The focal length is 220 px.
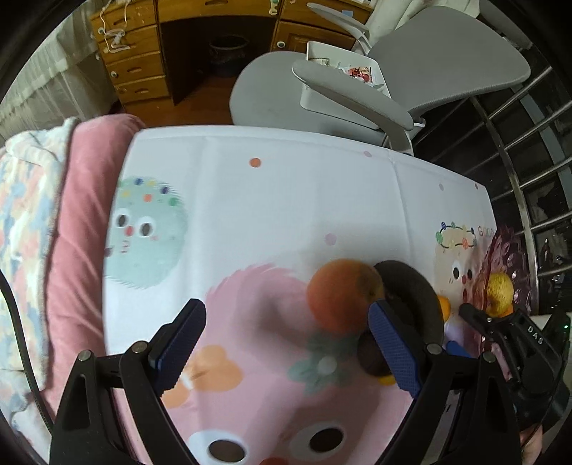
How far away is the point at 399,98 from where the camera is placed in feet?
1.32

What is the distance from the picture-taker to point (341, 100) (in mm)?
281

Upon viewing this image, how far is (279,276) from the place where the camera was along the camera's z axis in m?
0.20

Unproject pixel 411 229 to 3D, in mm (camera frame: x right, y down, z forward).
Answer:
(161, -16, 249)

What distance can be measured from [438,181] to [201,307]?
36.8cm

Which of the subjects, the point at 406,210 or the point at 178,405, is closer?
the point at 178,405

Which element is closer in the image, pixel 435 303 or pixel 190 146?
pixel 435 303

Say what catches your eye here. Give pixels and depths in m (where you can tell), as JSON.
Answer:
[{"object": "cartoon-print tablecloth", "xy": [286, 200], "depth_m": 0.223}, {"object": "dark avocado", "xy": [411, 304], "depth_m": 0.186}, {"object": "pink cushion", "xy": [82, 215]}, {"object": "grey office chair", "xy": [358, 89], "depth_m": 0.267}, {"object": "red apple", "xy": [343, 297], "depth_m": 0.157}]

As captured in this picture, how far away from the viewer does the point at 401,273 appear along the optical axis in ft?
0.67

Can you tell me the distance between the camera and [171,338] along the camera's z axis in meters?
0.08

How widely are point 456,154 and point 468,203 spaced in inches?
15.61

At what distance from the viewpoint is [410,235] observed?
9.73 inches

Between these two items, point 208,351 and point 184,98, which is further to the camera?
point 184,98

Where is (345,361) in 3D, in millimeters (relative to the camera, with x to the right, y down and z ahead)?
(62, 122, 197)

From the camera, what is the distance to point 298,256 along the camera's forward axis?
21.2 centimetres

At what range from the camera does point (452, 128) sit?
519 mm

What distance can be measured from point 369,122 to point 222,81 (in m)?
1.04

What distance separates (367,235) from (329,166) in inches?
3.53
